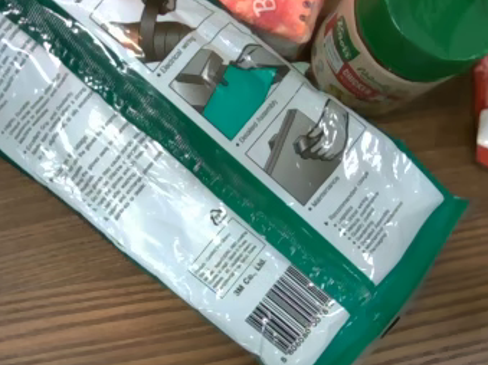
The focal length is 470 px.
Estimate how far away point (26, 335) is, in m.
0.245
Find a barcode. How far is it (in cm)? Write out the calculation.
Position in the image: (295, 303)
Endpoints: (266, 339), (311, 285)
Span in the image = √((311 − 266)² + (339 − 285)²) = 70 px
Actual span ≈ 3.5 cm
Distance from the camera = focal length × actual span / span in the image = 470 × 3.5 / 70 = 23.5 cm
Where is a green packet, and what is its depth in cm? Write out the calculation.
Position in the image: (279, 211)
Endpoints: (93, 224), (252, 34)
Span in the image = √((252 − 93)² + (224 − 34)²) = 248 px
Actual span ≈ 11.9 cm
Distance from the camera = focal length × actual span / span in the image = 470 × 11.9 / 248 = 22.6 cm
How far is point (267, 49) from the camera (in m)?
0.226
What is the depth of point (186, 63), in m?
0.215
